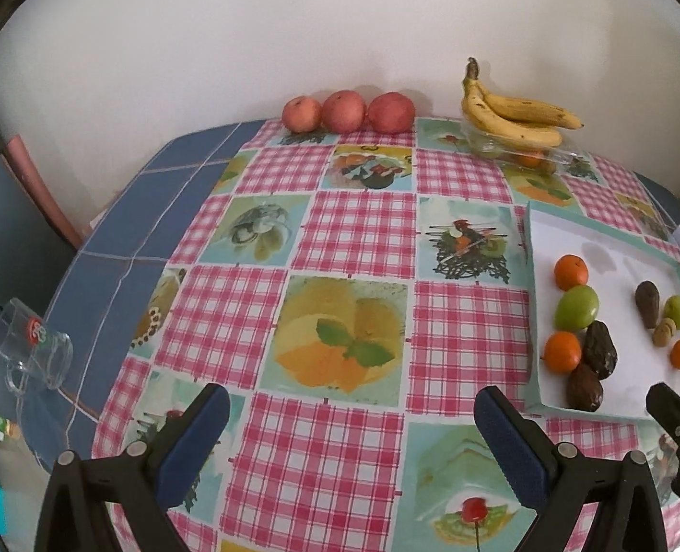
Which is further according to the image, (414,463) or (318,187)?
(318,187)

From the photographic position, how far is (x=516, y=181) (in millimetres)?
342

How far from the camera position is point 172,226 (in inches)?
14.68

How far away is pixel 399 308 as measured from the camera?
256mm

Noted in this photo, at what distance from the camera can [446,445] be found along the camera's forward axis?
18.1 centimetres

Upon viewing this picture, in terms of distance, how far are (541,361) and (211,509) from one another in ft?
0.986

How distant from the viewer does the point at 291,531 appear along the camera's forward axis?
0.485 feet

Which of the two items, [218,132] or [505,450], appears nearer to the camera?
[505,450]

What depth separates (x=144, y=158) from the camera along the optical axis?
66.5 cm

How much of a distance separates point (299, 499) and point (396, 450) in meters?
0.080

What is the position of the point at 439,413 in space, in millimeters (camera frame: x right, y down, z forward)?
(75, 104, 198)

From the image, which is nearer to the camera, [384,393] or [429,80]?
[384,393]

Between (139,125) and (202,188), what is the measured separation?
447 millimetres

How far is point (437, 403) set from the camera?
0.203m

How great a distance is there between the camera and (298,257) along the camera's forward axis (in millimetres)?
304

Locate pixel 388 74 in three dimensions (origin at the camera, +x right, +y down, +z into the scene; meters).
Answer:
(0.084, -0.369, 0.441)

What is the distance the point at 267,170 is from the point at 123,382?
0.340 m
